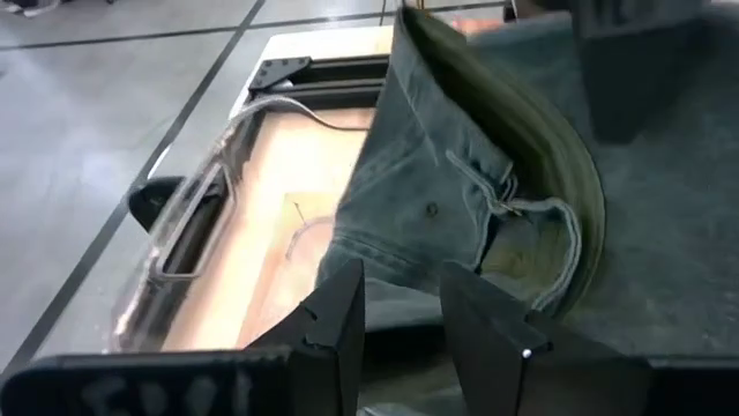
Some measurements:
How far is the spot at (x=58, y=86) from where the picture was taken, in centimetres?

241.5 cm

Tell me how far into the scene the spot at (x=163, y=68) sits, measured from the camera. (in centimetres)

237.0 cm

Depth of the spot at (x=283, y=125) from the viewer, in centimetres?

38.4 cm

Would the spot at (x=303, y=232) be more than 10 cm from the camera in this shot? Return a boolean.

true

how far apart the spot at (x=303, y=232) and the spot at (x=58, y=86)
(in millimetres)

3032 mm

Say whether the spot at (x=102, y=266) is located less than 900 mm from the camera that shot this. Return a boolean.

false

